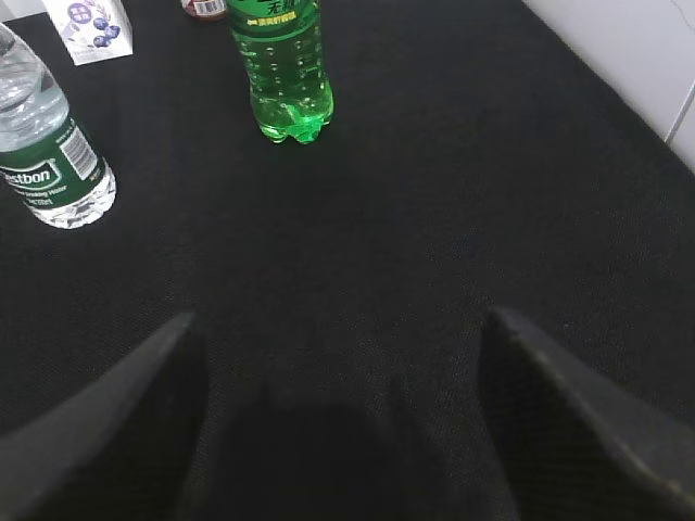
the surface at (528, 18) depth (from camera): 455 mm
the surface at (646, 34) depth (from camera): 373 mm
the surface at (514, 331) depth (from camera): 102 mm
